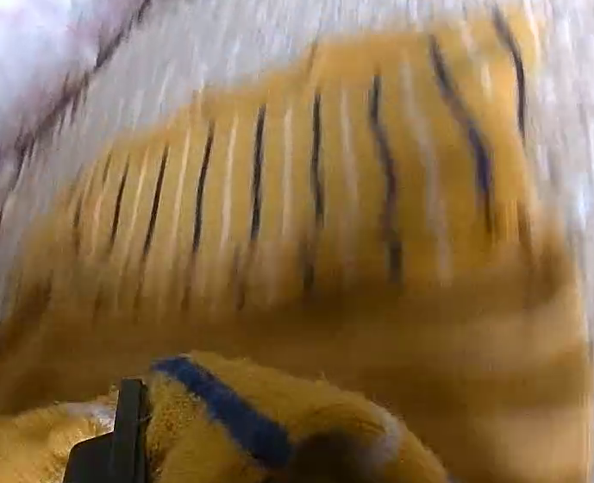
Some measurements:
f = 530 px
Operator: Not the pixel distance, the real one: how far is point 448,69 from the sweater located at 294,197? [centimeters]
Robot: 11.9 cm or so.
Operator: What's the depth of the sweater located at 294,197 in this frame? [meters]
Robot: Estimated at 0.296 m.
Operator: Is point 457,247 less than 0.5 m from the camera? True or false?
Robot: true
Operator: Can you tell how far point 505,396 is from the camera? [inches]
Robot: It's roughly 7.0 in from the lens.
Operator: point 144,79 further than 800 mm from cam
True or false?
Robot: false
